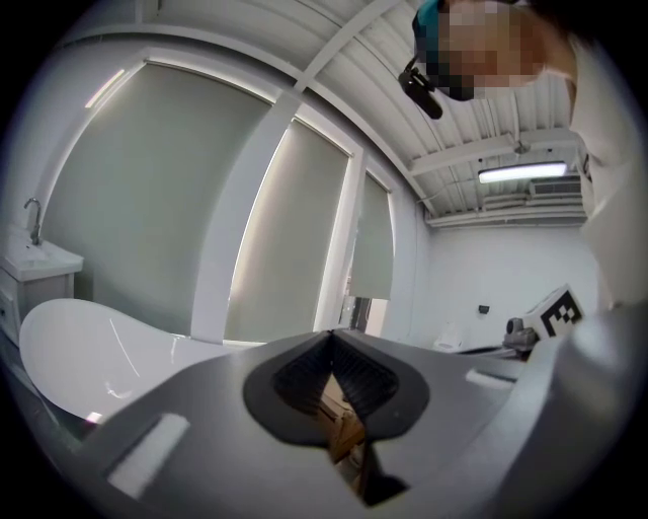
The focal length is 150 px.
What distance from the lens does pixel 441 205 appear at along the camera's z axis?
2.513 m

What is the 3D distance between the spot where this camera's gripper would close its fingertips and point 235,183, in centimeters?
107.3

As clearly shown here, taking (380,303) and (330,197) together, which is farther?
(380,303)

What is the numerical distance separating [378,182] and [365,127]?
0.811 metres

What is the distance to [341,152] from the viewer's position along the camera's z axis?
1.568 metres

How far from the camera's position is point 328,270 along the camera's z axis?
143.4 centimetres

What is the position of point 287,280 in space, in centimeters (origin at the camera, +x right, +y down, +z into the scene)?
(-33.5, 19.2, 122.6)

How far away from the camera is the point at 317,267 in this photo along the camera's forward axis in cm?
140.8

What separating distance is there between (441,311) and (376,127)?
3090mm

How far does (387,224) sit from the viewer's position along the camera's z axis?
206.8 cm

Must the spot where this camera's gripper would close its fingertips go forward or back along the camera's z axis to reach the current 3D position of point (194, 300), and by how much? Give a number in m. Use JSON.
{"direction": "forward", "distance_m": 0.586}

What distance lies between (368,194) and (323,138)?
85.3 centimetres

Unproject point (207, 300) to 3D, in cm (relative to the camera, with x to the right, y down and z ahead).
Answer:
(-71.2, 25.7, 74.3)

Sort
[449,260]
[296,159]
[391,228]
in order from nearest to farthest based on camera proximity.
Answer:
[296,159] → [391,228] → [449,260]

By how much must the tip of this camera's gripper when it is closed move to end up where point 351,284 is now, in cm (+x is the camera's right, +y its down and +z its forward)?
(25.8, 24.6, 153.2)

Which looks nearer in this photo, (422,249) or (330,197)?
(330,197)

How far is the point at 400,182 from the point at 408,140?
64.8cm

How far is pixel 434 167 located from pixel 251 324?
8.668 ft

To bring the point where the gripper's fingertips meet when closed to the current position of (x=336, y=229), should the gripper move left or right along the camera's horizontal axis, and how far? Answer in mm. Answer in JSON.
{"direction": "right", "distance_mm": 82}

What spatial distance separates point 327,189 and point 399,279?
1496 millimetres

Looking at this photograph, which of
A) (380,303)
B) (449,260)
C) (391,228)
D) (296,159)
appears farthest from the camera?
(449,260)

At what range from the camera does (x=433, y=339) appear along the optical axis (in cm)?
228.3

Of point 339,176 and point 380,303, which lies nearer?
point 339,176

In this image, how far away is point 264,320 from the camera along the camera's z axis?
111.0 centimetres

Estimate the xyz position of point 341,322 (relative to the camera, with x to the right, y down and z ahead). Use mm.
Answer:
(184, 858, 1886)

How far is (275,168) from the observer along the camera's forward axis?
3.717ft

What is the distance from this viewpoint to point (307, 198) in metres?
1.325
